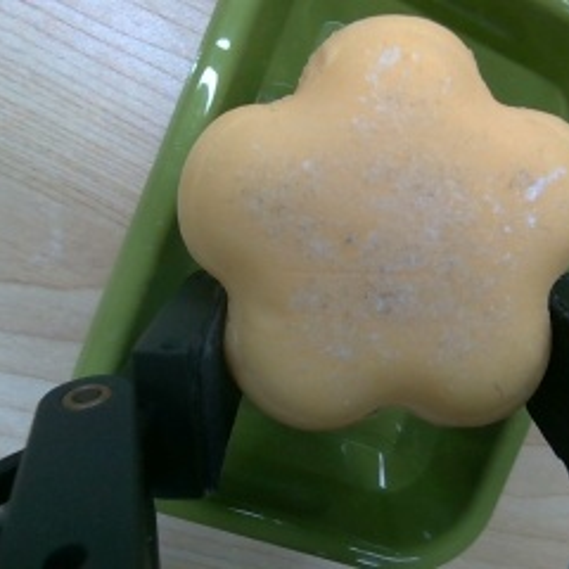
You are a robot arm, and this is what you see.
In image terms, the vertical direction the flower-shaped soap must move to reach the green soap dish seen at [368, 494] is down.
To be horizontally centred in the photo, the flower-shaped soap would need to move left.
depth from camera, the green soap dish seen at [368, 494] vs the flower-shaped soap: farther
